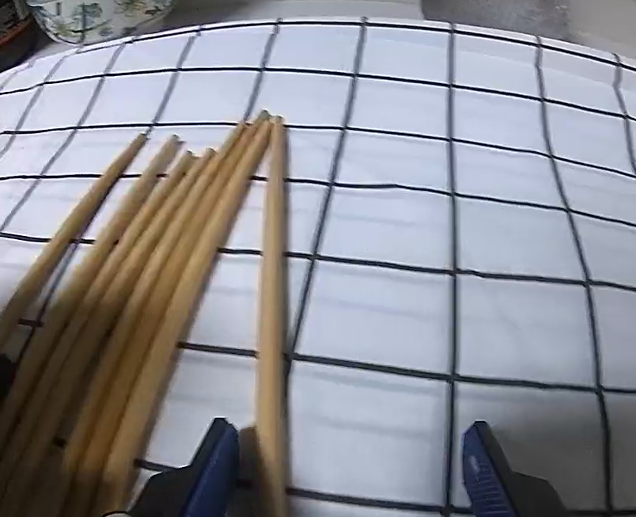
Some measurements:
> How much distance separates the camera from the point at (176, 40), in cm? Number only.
25.7
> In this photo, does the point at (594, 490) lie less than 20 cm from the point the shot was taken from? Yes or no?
Yes.
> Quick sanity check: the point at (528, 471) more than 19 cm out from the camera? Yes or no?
No.
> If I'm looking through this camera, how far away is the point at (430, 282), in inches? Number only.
6.2
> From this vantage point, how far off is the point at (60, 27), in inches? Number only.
10.5
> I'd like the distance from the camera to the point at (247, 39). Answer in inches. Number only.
9.8
